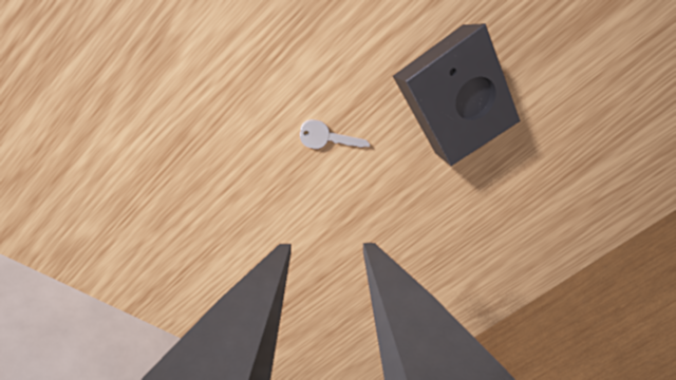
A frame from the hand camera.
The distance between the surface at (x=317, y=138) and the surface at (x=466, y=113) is 10.0 cm.
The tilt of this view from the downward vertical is 29°.
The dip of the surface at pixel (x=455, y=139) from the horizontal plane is 0°.
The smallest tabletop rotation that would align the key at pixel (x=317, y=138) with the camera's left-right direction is 14°.
